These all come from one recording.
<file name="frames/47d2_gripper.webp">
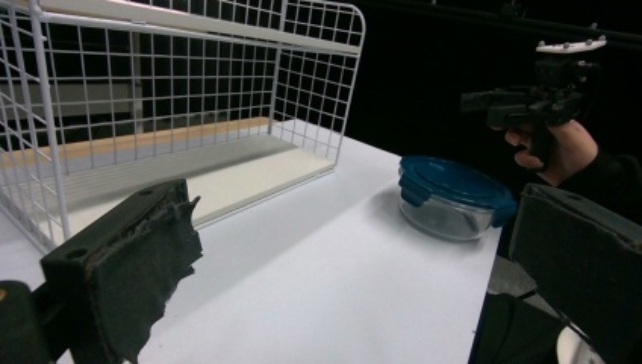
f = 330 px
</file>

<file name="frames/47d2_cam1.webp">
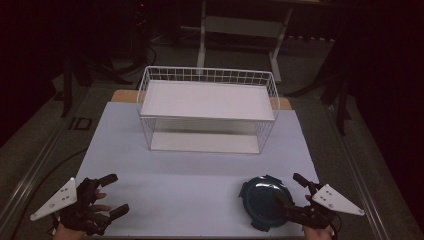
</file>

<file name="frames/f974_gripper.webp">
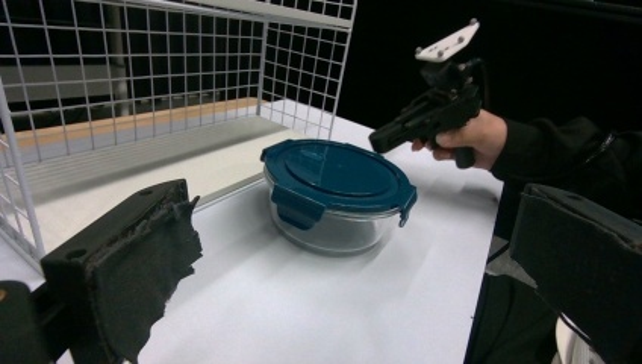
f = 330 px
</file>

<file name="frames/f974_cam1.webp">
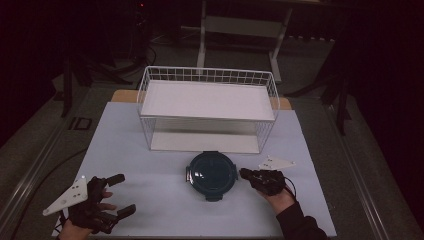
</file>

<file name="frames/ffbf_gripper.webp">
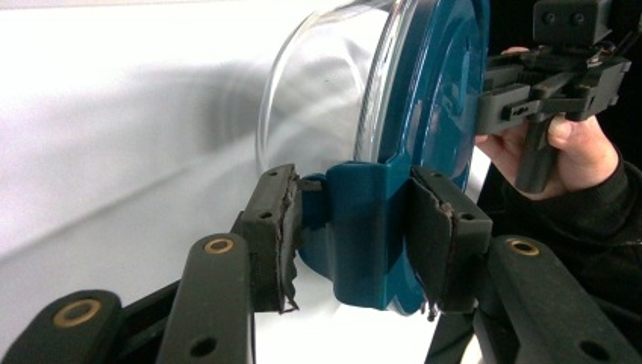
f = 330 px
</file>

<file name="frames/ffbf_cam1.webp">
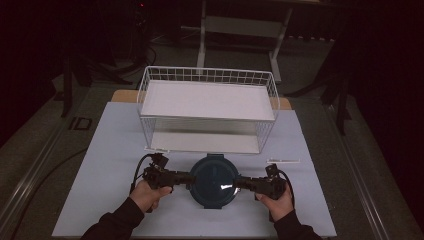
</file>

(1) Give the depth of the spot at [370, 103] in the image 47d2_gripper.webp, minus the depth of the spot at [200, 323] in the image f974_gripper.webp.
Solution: 40.1 in
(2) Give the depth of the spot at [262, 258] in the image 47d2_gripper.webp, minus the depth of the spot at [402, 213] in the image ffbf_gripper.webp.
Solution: 8.6 in
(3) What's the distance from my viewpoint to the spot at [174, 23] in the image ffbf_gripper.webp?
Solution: Roughly 7.6 in
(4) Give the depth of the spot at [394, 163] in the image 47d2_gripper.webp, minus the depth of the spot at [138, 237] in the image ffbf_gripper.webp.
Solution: 20.8 in
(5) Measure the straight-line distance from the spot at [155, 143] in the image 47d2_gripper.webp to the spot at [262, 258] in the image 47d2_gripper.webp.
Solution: Roughly 10.2 in
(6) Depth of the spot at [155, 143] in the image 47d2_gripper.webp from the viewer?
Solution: Roughly 18.1 in
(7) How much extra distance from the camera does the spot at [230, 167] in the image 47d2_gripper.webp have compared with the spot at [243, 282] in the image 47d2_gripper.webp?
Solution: Roughly 6.9 in
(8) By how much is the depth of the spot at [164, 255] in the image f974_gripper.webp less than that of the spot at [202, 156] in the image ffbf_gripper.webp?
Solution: 3.7 in
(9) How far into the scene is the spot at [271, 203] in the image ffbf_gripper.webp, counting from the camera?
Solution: Roughly 3.3 in
